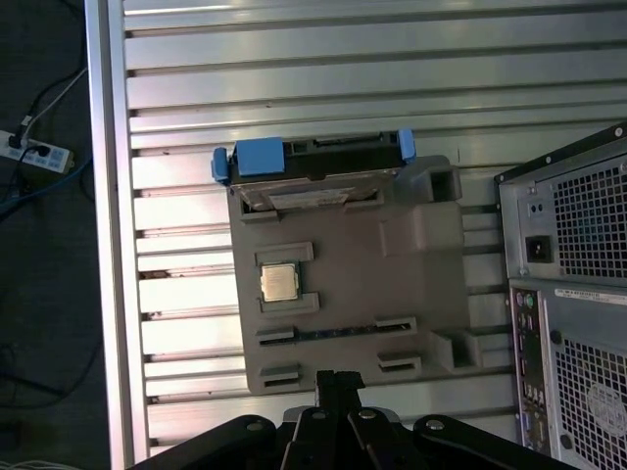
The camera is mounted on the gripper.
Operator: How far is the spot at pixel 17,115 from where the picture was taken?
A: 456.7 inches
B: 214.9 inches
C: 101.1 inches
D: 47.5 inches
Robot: D
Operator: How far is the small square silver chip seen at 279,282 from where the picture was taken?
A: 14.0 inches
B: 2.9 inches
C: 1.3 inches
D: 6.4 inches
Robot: A
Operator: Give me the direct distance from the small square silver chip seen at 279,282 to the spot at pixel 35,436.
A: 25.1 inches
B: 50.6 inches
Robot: B
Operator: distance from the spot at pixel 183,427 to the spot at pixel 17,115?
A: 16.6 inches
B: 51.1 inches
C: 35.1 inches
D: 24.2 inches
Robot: B
